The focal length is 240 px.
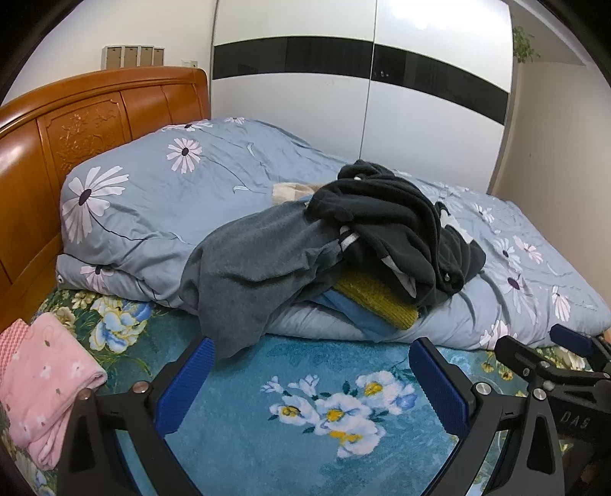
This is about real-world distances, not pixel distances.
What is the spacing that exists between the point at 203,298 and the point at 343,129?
4.050 ft

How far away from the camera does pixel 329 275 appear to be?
1.144ft

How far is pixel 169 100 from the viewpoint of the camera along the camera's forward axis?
654 millimetres

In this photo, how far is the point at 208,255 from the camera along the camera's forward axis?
28.1 centimetres

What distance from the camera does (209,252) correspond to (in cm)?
28.5

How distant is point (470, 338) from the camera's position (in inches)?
13.82

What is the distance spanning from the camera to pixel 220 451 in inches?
8.83

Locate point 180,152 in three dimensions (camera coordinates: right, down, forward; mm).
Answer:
(-371, -331, 551)

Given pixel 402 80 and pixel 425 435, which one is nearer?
pixel 425 435

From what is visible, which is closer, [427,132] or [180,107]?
[180,107]

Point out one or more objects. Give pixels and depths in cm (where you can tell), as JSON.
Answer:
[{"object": "carved wooden headboard", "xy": [57, 134]}, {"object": "blue daisy-print duvet", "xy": [160, 214], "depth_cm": 44.8}, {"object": "black fleece jacket", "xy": [397, 225], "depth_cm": 33.6}, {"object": "grey garment", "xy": [252, 267], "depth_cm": 28.9}, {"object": "folded pink garment", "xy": [42, 385]}, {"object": "mustard knit", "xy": [374, 301], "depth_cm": 33.9}]

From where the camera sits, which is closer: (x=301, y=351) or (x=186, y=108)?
(x=301, y=351)

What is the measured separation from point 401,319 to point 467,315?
17.2 centimetres

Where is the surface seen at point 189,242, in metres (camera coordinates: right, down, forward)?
(-0.239, -0.047, 0.429)

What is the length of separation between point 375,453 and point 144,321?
0.457 metres

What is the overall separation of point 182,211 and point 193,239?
119 mm

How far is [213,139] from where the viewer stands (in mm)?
669

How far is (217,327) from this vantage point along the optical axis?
270 mm
